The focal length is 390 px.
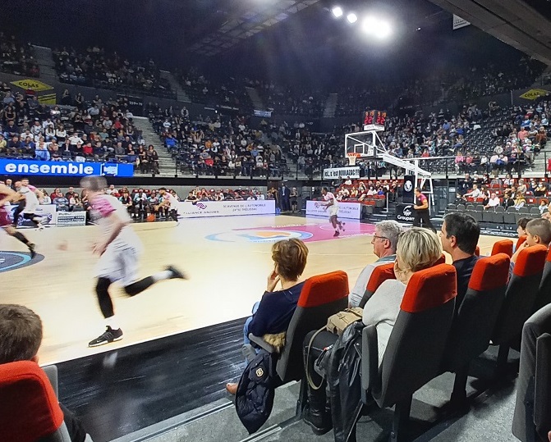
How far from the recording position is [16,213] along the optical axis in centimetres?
848

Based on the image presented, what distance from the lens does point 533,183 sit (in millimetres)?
13555

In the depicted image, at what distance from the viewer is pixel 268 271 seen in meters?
6.44

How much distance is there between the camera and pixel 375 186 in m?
18.5

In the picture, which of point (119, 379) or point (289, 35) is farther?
point (289, 35)

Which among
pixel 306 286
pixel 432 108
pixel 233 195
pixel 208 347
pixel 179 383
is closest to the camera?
pixel 306 286

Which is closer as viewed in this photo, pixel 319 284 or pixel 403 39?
pixel 319 284

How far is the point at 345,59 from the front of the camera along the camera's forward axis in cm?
2570

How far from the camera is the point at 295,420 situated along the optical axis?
214 centimetres

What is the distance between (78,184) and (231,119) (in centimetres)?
1107

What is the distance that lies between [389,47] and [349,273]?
69.5 ft

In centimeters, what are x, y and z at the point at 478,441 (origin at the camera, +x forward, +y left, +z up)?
(192, -101, -110)

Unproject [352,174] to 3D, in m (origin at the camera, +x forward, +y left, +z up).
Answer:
(19.83, -3.97, 2.41)

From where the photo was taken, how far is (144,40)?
71.3ft

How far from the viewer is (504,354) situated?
8.46 ft

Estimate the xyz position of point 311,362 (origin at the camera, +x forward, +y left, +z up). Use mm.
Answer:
(1955, -183, -720)

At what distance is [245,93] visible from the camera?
25406 millimetres

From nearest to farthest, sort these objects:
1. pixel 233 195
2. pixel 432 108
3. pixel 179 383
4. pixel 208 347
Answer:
pixel 179 383 → pixel 208 347 → pixel 233 195 → pixel 432 108

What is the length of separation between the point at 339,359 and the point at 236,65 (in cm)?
2609

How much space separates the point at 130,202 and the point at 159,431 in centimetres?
1408

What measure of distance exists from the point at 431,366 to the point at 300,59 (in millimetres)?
26540

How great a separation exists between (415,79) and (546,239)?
2383 centimetres

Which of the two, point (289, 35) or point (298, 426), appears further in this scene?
point (289, 35)
